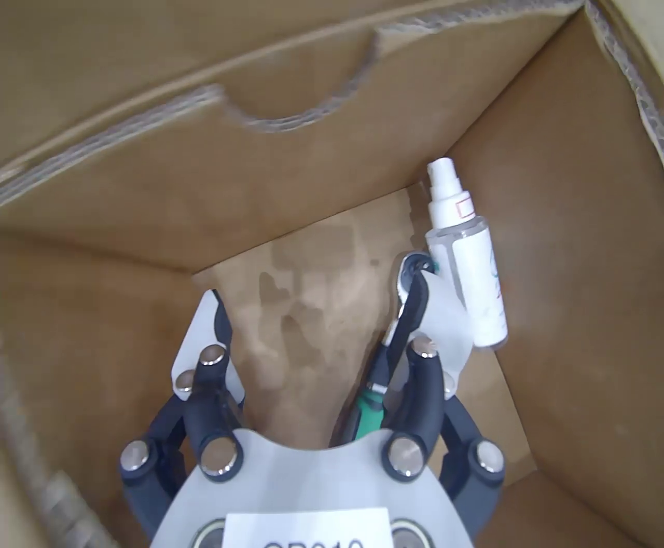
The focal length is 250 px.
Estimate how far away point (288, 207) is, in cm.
15.9
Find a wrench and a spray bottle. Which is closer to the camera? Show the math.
Wrench: pixel (413, 296), depth ≈ 10.2 cm
Spray bottle: pixel (468, 275), depth ≈ 16.1 cm
Compare the depths: 10.2 < 16.1
Closer to the camera: wrench
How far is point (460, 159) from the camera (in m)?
0.16
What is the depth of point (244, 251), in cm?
21.2
